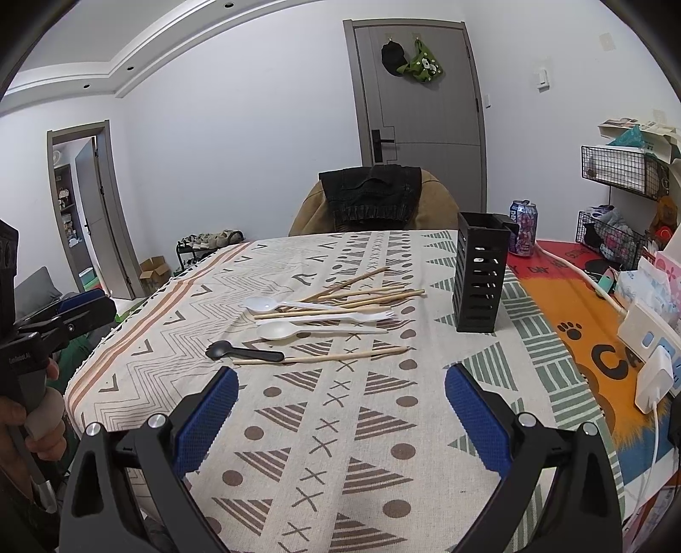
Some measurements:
Prompt: Say the depth of the slotted black utensil holder at <481, 276>.
a. 242mm
b. 53mm
c. 146mm
d. 88mm
Response: a

Prompt: How far does the camera sit from the drink can at <524, 227>?
a. 296mm
b. 854mm
c. 422mm
d. 600mm
Response: c

Prompt: Which is further into the scene, the spot at pixel <332, 136> or the spot at pixel <127, 294>?
a. the spot at pixel <332, 136>
b. the spot at pixel <127, 294>
Response: b

Prompt: What's the camera depth reading for the spot at pixel <445, 232>?
a. 591mm
b. 299mm
c. 152mm
d. 77mm
Response: a

Prompt: The spot at pixel <484, 209> — depth?
a. 3241mm
b. 6346mm
c. 1655mm
Response: c

